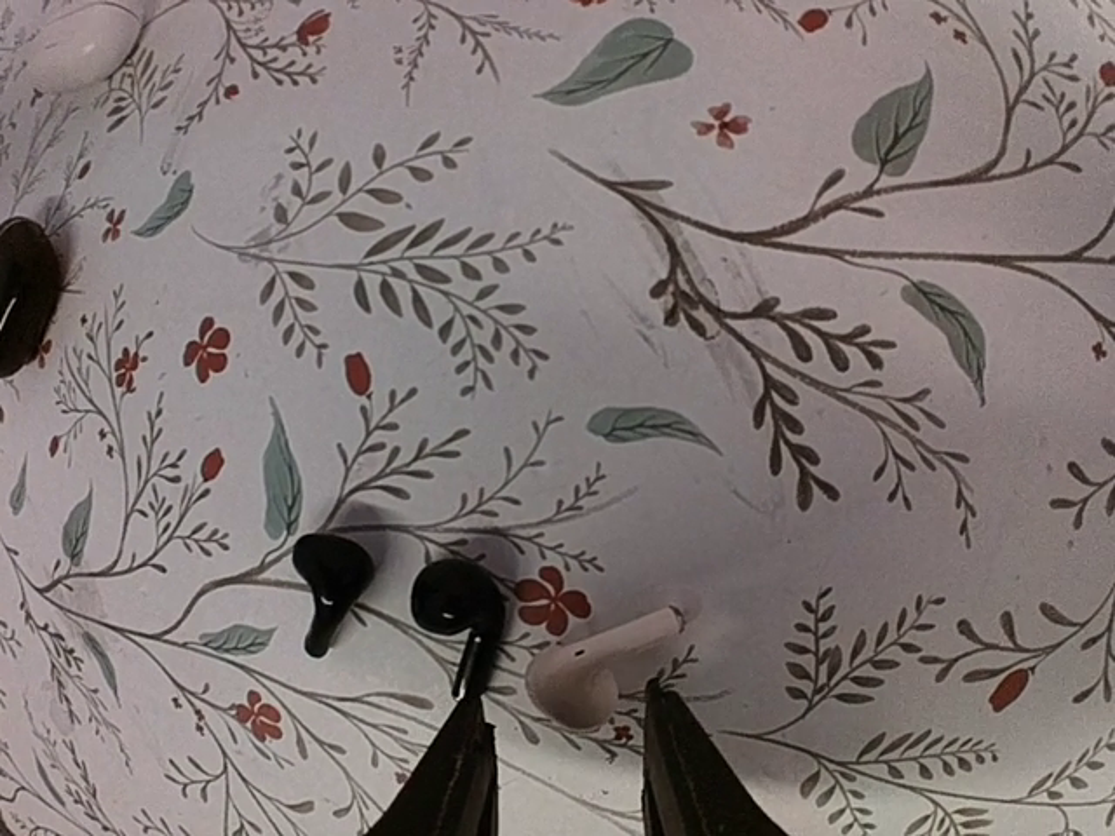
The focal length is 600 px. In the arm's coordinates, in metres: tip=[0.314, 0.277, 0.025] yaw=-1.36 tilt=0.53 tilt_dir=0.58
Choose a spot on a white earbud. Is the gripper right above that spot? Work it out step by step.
White earbud: at (593, 669)
Where the gripper would land: (578, 695)
Offset right in the image ≈ 0.002 m
Offset up in the image ≈ 0.005 m
Image right, in the arm's axes = (cos(yaw), sin(yaw)) = (cos(-1.36), sin(-1.36)) = (0.209, -0.978)
Image up, in the arm's axes = (-sin(yaw), cos(yaw)) = (0.978, 0.209)
Move = offset right · image right + offset up · image up = 0.002 · (0.209, -0.978) + 0.005 · (0.978, 0.209) = (0.005, -0.001) m
Goal = tip + move = (0.314, 0.277) + (0.005, -0.001) = (0.319, 0.276) m
Distance to move = √(0.005² + (-0.001)²) = 0.005 m
Lined up (within 0.02 m)? 0.005 < 0.02, so yes
